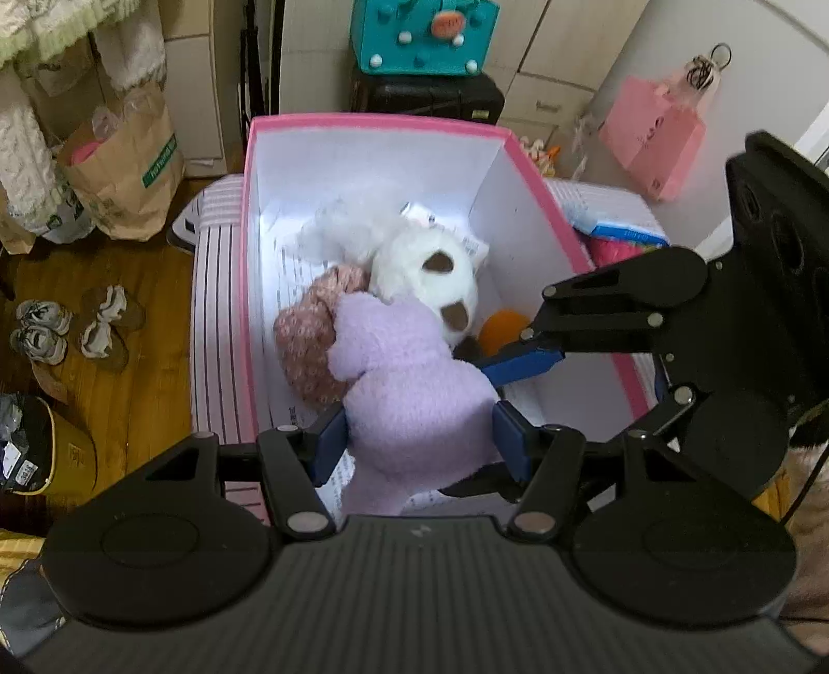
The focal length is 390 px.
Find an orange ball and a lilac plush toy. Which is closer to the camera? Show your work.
Orange ball: at (500, 329), depth ≈ 28.3 cm
Lilac plush toy: at (409, 393), depth ≈ 14.5 cm
Depths: 14.5 < 28.3
Answer: lilac plush toy
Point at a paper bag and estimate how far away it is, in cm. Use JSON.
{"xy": [124, 166], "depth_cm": 63.7}
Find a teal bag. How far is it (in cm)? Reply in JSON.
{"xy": [423, 34], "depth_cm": 65.3}
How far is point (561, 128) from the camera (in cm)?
119.6
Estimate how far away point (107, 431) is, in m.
0.710
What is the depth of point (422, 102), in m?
0.769
